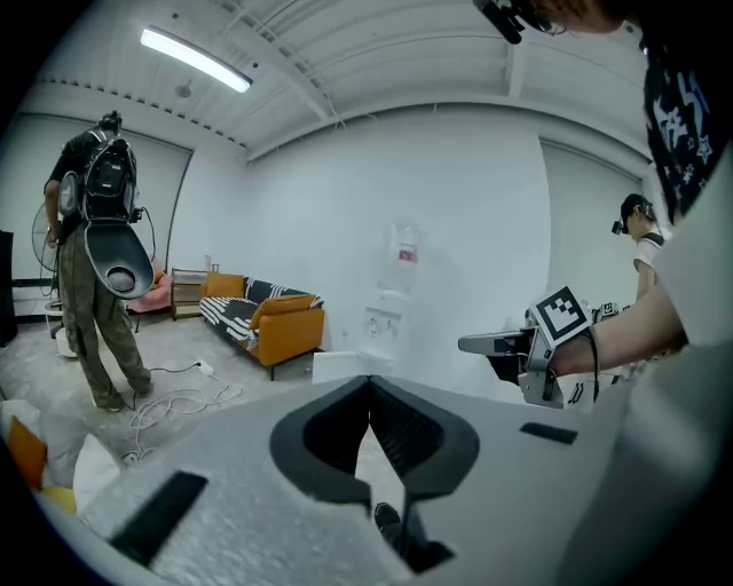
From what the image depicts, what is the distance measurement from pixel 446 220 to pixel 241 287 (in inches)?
105.04

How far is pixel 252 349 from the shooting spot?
1.170 metres

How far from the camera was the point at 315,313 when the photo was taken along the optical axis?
1.606 m

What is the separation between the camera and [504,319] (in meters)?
1.065

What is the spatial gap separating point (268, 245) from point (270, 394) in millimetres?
1839

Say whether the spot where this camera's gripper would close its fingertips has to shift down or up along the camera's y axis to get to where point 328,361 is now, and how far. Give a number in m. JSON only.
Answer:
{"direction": "down", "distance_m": 0.411}

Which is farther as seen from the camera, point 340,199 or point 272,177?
point 272,177

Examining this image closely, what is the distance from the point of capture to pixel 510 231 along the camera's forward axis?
3.383 ft

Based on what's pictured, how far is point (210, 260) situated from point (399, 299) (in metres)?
2.883

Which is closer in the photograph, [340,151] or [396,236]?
[396,236]

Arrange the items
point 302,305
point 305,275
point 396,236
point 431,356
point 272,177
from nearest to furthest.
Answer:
1. point 396,236
2. point 431,356
3. point 302,305
4. point 305,275
5. point 272,177

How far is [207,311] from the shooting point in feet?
5.234

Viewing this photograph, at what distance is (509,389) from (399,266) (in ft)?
4.303

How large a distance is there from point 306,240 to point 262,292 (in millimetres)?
905

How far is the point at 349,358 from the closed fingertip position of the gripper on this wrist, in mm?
1143

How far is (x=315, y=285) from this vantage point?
1759 mm

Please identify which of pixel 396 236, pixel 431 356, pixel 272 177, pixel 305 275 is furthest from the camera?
pixel 272 177

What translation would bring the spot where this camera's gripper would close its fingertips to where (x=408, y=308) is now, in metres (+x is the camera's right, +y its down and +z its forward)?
(0.235, 0.047, 0.903)

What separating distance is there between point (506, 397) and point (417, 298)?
111.8cm

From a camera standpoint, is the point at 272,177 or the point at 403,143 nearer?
the point at 403,143

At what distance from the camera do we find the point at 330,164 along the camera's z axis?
1.691 metres

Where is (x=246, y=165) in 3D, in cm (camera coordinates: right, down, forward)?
(-218.0, -228.9, 232.6)

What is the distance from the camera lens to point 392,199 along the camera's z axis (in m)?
1.408

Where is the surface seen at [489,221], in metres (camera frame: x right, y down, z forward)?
(0.921, -0.532, 1.094)

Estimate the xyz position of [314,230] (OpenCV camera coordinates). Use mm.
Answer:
(-574, -662, 1767)

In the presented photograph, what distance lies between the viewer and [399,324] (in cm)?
103.3

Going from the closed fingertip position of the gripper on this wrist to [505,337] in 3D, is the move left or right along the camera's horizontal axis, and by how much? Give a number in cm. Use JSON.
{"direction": "right", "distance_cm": 19.1}
